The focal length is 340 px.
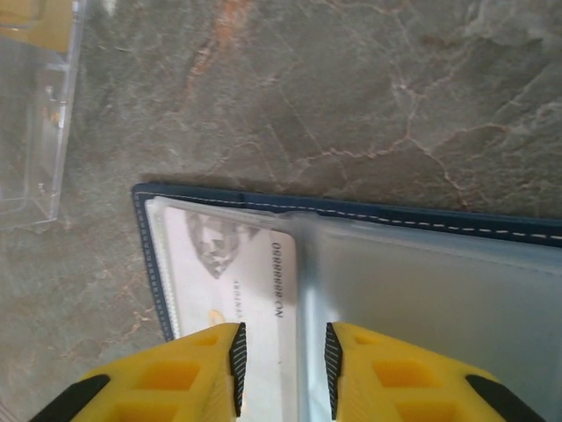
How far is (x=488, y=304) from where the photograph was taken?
7.9cm

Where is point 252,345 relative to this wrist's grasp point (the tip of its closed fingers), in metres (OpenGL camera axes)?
(-0.011, -0.012, -0.024)

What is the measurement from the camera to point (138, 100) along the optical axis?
12.6cm

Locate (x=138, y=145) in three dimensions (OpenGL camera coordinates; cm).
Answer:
(-5.8, 2.5, -13.5)

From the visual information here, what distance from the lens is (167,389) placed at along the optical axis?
7.1 centimetres

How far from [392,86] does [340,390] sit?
69 mm

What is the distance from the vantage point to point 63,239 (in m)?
0.201

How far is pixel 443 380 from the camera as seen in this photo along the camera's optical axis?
61 mm

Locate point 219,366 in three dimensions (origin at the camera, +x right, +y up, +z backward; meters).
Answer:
(-0.013, -0.031, -0.066)

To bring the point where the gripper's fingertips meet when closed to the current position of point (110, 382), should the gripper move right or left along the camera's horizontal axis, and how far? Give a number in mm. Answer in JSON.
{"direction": "left", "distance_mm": 31}

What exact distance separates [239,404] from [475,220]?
0.231 ft

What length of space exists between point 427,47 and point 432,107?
1.2 cm

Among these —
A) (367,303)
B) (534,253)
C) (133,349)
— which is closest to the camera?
(534,253)

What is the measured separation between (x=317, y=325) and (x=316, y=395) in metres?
0.026

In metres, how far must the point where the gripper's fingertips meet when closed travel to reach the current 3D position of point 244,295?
0.024

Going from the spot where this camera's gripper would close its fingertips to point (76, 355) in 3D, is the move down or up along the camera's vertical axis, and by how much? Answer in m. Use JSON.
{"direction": "down", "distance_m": 0.074}

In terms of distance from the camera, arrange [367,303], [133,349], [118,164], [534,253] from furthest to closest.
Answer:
[133,349], [118,164], [367,303], [534,253]

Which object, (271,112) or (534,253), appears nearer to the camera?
(534,253)

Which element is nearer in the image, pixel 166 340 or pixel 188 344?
pixel 188 344

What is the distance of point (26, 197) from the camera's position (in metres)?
0.212

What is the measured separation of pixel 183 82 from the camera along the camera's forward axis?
0.111 meters

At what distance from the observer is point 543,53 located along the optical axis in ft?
0.202

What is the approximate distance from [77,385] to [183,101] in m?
0.086

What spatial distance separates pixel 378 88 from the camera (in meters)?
0.079

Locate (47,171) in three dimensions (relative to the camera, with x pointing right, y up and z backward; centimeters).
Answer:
(-12.9, 2.0, -18.5)
